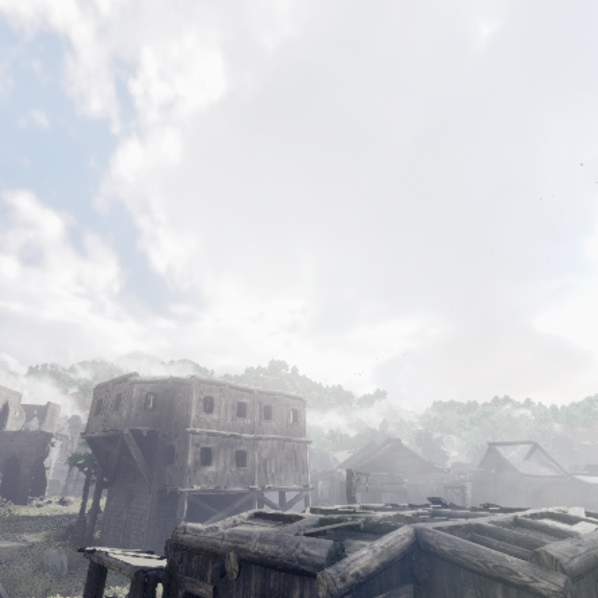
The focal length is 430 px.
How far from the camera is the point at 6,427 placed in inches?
1772

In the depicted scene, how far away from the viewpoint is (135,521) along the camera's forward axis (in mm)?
22114

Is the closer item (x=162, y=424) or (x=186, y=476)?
(x=186, y=476)

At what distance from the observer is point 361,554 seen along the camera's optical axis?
21.8 ft

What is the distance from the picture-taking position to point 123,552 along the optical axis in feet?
33.0

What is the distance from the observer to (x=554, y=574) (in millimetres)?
6242

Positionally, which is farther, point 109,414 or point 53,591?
point 109,414

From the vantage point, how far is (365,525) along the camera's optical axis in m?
8.32

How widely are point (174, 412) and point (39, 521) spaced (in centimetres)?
2136

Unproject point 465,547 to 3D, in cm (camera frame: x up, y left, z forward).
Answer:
(-425, -278, 715)

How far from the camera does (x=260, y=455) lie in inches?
984

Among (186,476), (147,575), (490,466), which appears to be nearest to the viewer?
(147,575)

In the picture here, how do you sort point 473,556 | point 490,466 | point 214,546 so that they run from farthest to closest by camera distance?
point 490,466 > point 214,546 > point 473,556

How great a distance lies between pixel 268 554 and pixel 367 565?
1.63m

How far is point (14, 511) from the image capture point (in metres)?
37.0

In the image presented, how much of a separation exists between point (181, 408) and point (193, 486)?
4.07 m

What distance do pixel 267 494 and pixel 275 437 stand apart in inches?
1493

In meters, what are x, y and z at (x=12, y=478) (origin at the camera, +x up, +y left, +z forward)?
(-19.15, 29.86, 43.53)

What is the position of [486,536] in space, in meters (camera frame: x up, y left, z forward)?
(-5.05, -3.90, 8.88)

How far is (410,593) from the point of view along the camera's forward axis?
703cm

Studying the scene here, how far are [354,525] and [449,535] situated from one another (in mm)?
1663

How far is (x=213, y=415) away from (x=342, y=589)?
1839cm

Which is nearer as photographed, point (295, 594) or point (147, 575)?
point (295, 594)
